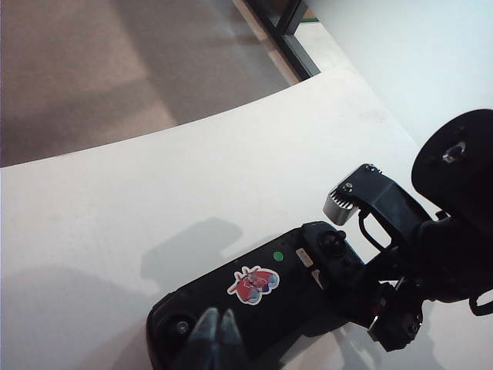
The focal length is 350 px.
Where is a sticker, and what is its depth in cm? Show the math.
Pixel: (256, 281)
Edge pixels: (235, 277), (270, 292)
Apparent span = √((270 - 235)² + (292 - 277)²) = 38 px
Actual span ≈ 3.4 cm
Depth = focal length × actual span / apparent span = 350 × 3.4 / 38 = 31.3 cm
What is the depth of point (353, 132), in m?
0.521
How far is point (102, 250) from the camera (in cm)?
31.3
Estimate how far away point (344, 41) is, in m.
1.504
